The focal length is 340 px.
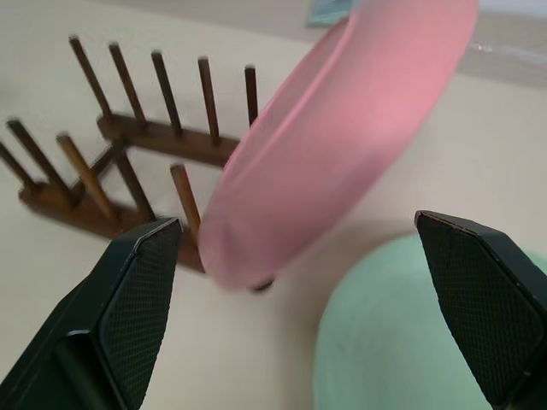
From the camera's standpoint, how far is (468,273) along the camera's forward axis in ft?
0.251

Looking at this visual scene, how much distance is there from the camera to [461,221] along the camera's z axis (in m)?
0.086

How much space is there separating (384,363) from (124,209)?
211 mm

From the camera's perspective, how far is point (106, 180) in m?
0.303

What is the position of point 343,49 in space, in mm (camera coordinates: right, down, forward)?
(24, -51, 109)

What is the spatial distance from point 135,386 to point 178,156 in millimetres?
273

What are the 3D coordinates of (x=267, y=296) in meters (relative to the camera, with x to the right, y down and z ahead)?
(-0.001, 0.062, 0.230)

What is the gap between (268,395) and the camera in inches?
7.63

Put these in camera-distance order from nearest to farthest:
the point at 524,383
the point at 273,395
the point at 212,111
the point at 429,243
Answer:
the point at 524,383 < the point at 429,243 < the point at 273,395 < the point at 212,111

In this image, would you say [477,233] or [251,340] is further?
[251,340]

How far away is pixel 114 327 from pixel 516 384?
0.075 meters

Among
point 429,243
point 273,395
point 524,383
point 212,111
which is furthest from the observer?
point 212,111

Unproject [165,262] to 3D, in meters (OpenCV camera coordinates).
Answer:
(-0.027, 0.015, 0.087)

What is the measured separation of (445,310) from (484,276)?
22 mm

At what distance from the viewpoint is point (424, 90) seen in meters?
0.107

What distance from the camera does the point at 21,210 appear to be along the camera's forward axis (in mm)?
281

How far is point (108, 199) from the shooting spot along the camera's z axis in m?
0.238

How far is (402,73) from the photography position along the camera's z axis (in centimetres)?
10.6

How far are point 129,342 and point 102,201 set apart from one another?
19.2 centimetres

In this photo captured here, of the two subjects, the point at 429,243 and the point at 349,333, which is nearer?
the point at 429,243

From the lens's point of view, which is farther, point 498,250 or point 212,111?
point 212,111

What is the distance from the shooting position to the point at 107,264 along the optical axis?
0.222 ft
